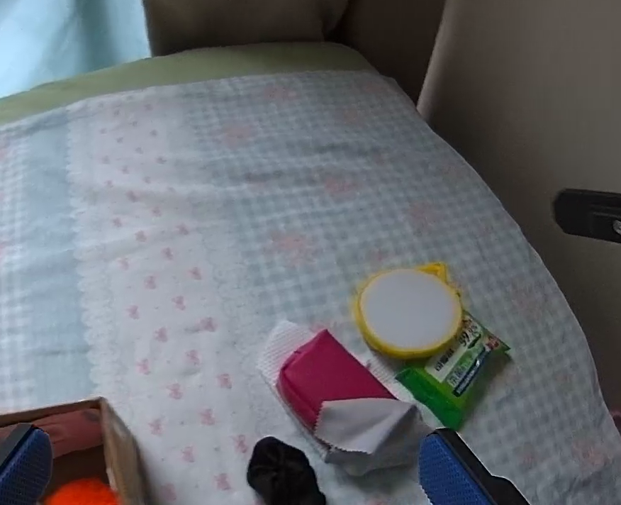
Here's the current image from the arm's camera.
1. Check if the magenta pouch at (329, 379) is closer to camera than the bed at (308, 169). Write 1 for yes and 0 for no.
1
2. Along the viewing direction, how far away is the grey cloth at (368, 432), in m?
0.325 m.
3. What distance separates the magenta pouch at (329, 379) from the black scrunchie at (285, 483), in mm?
95 mm.
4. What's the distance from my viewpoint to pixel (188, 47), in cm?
75.7 cm.
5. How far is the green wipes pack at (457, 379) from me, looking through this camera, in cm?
39.0 cm.
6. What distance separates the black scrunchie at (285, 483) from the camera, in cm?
30.7 cm.
